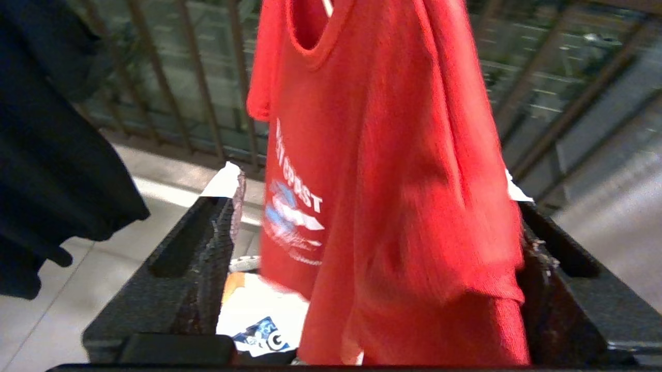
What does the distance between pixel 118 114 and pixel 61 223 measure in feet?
1.973

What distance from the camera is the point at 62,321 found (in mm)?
1085

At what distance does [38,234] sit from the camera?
63.3 cm

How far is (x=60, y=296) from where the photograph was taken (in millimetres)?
1125

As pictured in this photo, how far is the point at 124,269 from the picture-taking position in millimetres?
1182

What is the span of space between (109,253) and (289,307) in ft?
2.556

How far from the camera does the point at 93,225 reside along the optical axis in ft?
2.315

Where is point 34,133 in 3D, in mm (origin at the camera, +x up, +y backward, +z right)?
(90, -563, -510)

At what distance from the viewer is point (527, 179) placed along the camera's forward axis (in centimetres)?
94.1

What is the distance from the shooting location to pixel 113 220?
2.466 ft

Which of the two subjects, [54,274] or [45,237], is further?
[54,274]

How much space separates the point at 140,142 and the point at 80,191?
58.2cm

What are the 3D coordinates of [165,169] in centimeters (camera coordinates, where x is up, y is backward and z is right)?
(5.9, -116.3, -58.7)

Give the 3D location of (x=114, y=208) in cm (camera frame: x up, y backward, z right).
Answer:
(-5.0, -73.7, -48.8)

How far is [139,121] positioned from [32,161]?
0.617 metres

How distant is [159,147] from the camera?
1.181 m

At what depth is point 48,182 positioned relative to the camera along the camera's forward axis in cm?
59.7

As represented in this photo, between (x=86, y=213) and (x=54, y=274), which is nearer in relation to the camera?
(x=86, y=213)

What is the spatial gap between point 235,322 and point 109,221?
0.382 m

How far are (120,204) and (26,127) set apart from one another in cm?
23.9
